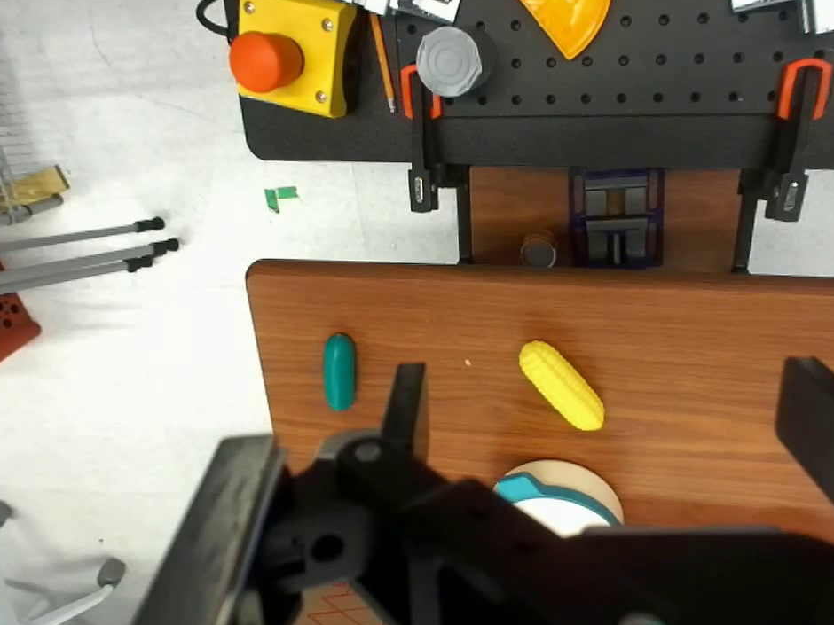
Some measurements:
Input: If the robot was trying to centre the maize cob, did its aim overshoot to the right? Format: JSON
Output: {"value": "no"}
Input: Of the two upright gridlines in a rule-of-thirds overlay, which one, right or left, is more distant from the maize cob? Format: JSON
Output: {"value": "left"}
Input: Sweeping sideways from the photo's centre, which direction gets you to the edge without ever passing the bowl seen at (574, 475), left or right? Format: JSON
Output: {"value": "left"}
